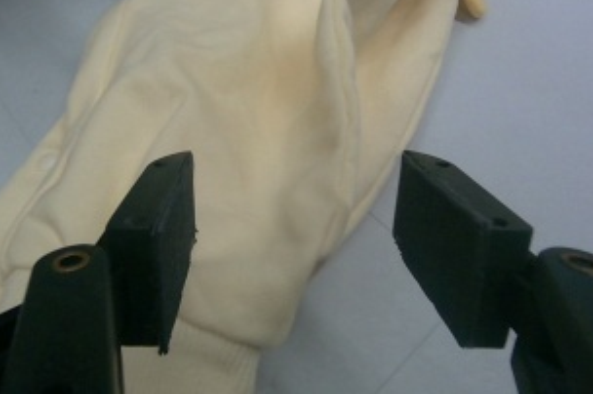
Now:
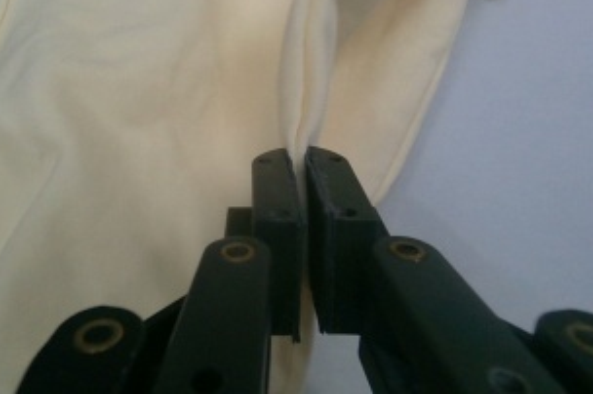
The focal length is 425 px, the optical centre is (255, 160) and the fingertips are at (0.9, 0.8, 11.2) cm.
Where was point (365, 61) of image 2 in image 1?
[380, 63]
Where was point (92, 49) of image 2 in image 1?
[193, 39]
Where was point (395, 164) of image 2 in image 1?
[409, 129]
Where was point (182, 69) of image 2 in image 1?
[251, 58]
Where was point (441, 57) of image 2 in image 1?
[437, 59]
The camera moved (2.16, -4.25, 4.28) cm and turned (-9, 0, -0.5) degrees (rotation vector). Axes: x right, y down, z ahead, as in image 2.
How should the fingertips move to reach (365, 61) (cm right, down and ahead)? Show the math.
Match in image 1: (380, 63)
Lens distortion: small
Without the rotation = (380, 63) rotated by (9, 0, 0.5) degrees = (387, -9)
Parallax in y = -9 - 61 = -70 px
Pixels from centre = -9 - 160 = -169 px
Depth = (focal length * move down - pixels from centre * move ahead) / parallax = (425 * (-4.25) - (-169) * 4.28) / (-70) = (-1806.25 - (-723.32)) / (-70) = -1082.93 / (-70) = 15.5 cm
Right of the camera = (x - centre x) * depth / focal length = (365 - 255) * 15.5 / 425 = 4.0 cm
Down from the camera = (y - centre y) * depth / focal length = (61 - 160) * 15.5 / 425 = -3.6 cm
Offset = (right, down, depth) - fingertips = (4.0, -3.6, 15.5) - (0.9, 0.8, 11.2) = (3.1, -4.4, 4.3) cm
Would closing now pinch that exact spot? no
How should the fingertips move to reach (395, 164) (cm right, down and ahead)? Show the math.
Match in image 1: (409, 129)
Lens distortion: small
Without the rotation = (409, 129) rotated by (9, 0, 0.5) degrees = (413, 62)
Parallax in y = 62 - 164 = -102 px
Pixels from centre = 62 - 160 = -98 px
Depth = (focal length * move down - pixels from centre * move ahead) / parallax = (425 * (-4.25) - (-98) * 4.28) / (-102) = (-1806.25 - (-419.44)) / (-102) = -1386.81 / (-102) = 13.6 cm
Right of the camera = (x - centre x) * depth / focal length = (395 - 255) * 13.6 / 425 = 4.5 cm
Down from the camera = (y - centre y) * depth / focal length = (164 - 160) * 13.6 / 425 = 0.1 cm
Offset = (right, down, depth) - fingertips = (4.5, 0.1, 13.6) - (0.9, 0.8, 11.2) = (3.6, -0.7, 2.4) cm
Would closing now pinch that exact spot? no
